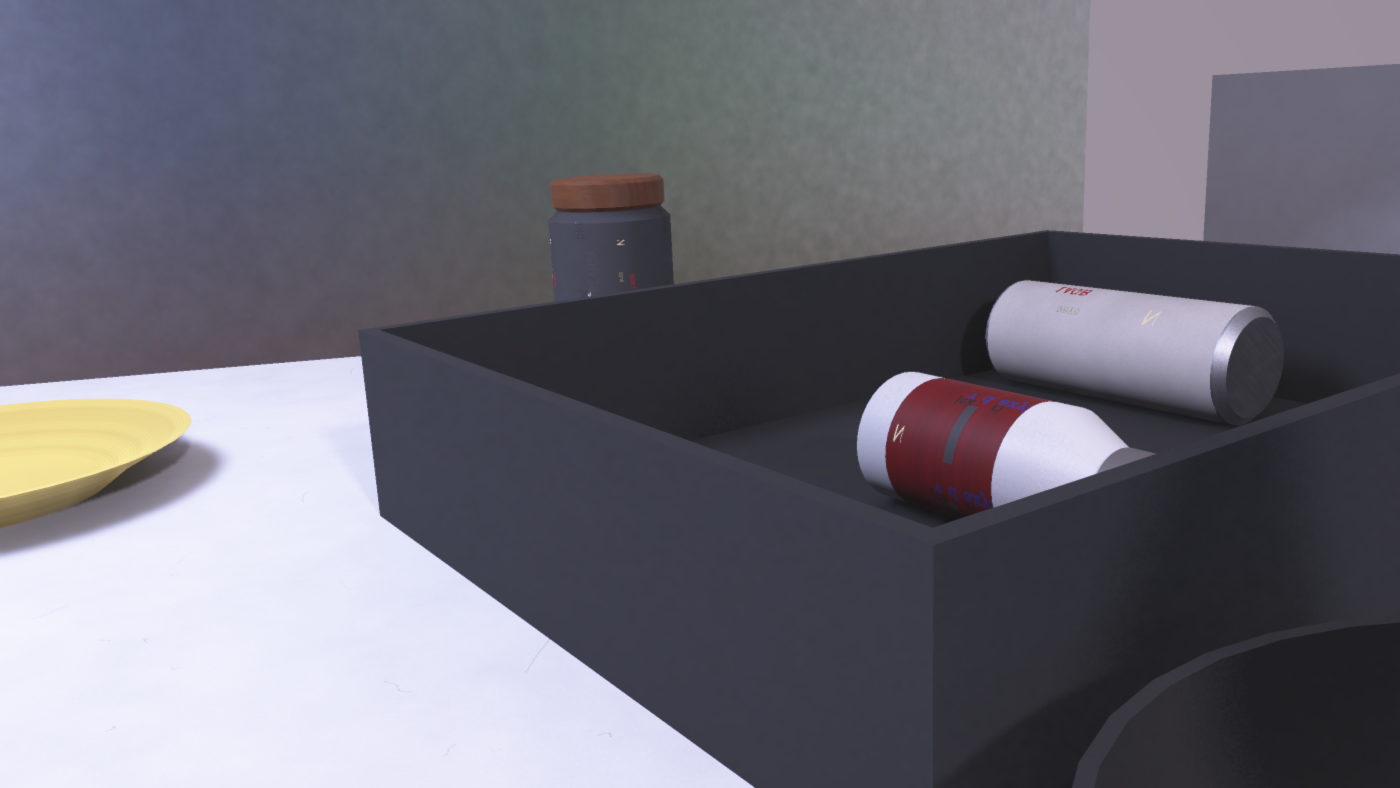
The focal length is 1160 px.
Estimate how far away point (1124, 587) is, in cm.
23.8
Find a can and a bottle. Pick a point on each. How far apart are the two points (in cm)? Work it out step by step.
Can: pixel (1138, 349), depth ≈ 52.7 cm
Bottle: pixel (977, 444), depth ≈ 38.3 cm
Offset in the image plane ≈ 11.3 cm
Depth offset = 52.7 − 38.3 = 14.4 cm
Straight-line distance = √(offset in the image plane² + depth offset²) = √(11.3² + 14.4²) = 18.3 cm
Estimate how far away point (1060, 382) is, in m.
0.574
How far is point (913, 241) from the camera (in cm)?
446.0
